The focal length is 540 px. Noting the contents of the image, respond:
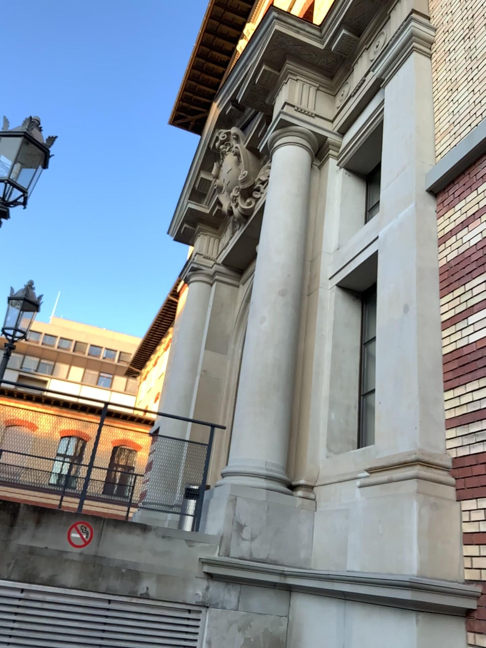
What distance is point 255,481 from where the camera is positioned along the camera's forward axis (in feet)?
16.4

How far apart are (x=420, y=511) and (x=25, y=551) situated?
2909mm

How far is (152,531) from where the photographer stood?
4488 millimetres

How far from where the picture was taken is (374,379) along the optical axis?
14.8 ft

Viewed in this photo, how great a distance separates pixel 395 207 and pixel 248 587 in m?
3.58

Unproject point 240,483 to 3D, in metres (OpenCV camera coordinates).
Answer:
(-0.01, 1.52, 4.95)

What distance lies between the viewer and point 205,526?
15.5ft

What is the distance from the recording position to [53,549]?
13.7ft

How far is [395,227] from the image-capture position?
15.7 ft

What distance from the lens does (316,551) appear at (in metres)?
4.57

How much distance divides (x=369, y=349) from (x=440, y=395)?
929mm

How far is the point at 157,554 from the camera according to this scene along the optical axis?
4.44 m

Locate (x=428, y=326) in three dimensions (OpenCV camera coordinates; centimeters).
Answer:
(143, 7, 417)

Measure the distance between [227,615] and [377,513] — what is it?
5.62ft

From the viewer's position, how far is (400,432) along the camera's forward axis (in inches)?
155

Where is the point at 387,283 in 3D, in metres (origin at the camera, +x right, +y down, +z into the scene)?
(1.25, -0.29, 4.65)

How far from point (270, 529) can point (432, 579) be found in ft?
6.17
